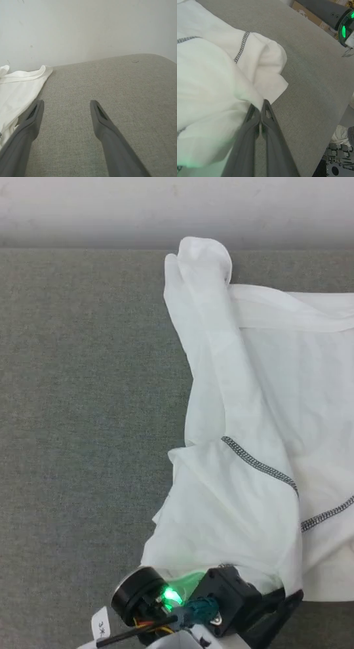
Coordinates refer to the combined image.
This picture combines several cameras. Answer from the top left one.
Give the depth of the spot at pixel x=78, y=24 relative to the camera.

43.4cm

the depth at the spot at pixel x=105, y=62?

37.9cm

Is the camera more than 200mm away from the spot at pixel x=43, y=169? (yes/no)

no

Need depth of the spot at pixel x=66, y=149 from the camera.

15.7cm

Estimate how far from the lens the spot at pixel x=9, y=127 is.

16.6cm

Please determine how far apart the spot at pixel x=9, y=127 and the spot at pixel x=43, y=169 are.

8.0cm

